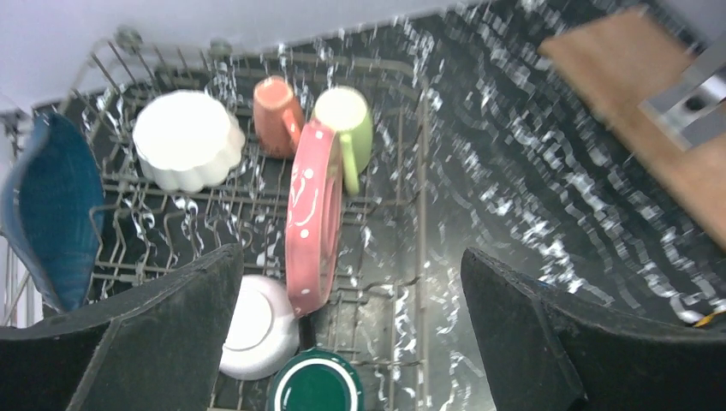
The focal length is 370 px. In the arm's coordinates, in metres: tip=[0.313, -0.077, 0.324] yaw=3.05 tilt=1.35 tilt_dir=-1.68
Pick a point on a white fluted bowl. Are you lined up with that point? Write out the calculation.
White fluted bowl: pixel (187, 136)
Going straight down, the gripper lands at: (335, 344)
Error right in the picture ≈ -0.189 m
Error up in the picture ≈ 0.237 m
Picture right, in the arm's axes = (cos(yaw), sin(yaw)) = (cos(3.05), sin(3.05)) = (-0.996, 0.091)
Picture up, in the arm's axes = (-sin(yaw), cos(yaw)) = (-0.091, -0.996)
Move = error right · picture right + error up · picture up = -0.189 · (-0.996, 0.091) + 0.237 · (-0.091, -0.996) = (0.167, -0.253) m
New position = tip + move = (0.313, -0.077) + (0.167, -0.253) = (0.480, -0.330) m
Distance to move = √(0.167² + (-0.253)²) = 0.303 m
Lined up (within 0.02 m)? 0.303 ≥ 0.02, so no
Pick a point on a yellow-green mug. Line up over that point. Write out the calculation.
Yellow-green mug: pixel (341, 110)
Going straight down, the gripper lands at: (335, 344)
Error right in the picture ≈ 0.000 m
Error up in the picture ≈ 0.234 m
Picture right, in the arm's axes = (cos(yaw), sin(yaw)) = (cos(3.05), sin(3.05)) = (-0.996, 0.091)
Picture up, in the arm's axes = (-sin(yaw), cos(yaw)) = (-0.091, -0.996)
Move = error right · picture right + error up · picture up = 0.000 · (-0.996, 0.091) + 0.234 · (-0.091, -0.996) = (-0.021, -0.233) m
New position = tip + move = (0.313, -0.077) + (-0.021, -0.233) = (0.292, -0.310) m
Distance to move = √((-0.021)² + (-0.233)²) = 0.234 m
Lined up to begin with (within 0.02 m)? 0.234 ≥ 0.02, so no
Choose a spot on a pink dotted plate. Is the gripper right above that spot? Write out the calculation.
Pink dotted plate: pixel (316, 183)
Going straight down, the gripper lands at: (335, 344)
Error right in the picture ≈ -0.020 m
Error up in the picture ≈ 0.096 m
Picture right, in the arm's axes = (cos(yaw), sin(yaw)) = (cos(3.05), sin(3.05)) = (-0.996, 0.091)
Picture up, in the arm's axes = (-sin(yaw), cos(yaw)) = (-0.091, -0.996)
Move = error right · picture right + error up · picture up = -0.020 · (-0.996, 0.091) + 0.096 · (-0.091, -0.996) = (0.011, -0.097) m
New position = tip + move = (0.313, -0.077) + (0.011, -0.097) = (0.324, -0.174) m
Distance to move = √(0.011² + (-0.097)²) = 0.098 m
Lined up (within 0.02 m)? 0.098 ≥ 0.02, so no
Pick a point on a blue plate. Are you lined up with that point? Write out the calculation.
Blue plate: pixel (51, 193)
Going straight down, the gripper lands at: (335, 344)
Error right in the picture ≈ -0.305 m
Error up in the picture ≈ 0.140 m
Picture right, in the arm's axes = (cos(yaw), sin(yaw)) = (cos(3.05), sin(3.05)) = (-0.996, 0.091)
Picture up, in the arm's axes = (-sin(yaw), cos(yaw)) = (-0.091, -0.996)
Move = error right · picture right + error up · picture up = -0.305 · (-0.996, 0.091) + 0.140 · (-0.091, -0.996) = (0.291, -0.167) m
New position = tip + move = (0.313, -0.077) + (0.291, -0.167) = (0.604, -0.244) m
Distance to move = √(0.291² + (-0.167)²) = 0.336 m
Lined up (within 0.02 m)? 0.336 ≥ 0.02, so no
